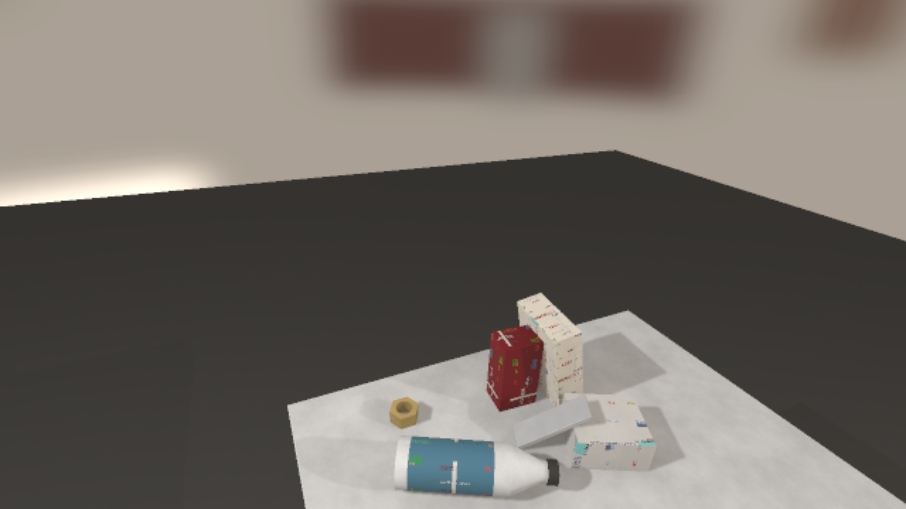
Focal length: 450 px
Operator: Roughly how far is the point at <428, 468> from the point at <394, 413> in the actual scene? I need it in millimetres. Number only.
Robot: 130
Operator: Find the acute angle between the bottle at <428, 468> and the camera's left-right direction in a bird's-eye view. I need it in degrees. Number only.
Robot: 3
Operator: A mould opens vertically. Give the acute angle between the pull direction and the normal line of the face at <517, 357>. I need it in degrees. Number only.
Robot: 89
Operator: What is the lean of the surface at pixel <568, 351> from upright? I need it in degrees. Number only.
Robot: 0
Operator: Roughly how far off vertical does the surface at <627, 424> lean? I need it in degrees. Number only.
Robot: 90
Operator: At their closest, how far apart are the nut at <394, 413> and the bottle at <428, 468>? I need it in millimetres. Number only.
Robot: 50
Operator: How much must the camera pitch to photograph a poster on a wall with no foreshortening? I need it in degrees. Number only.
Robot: 26
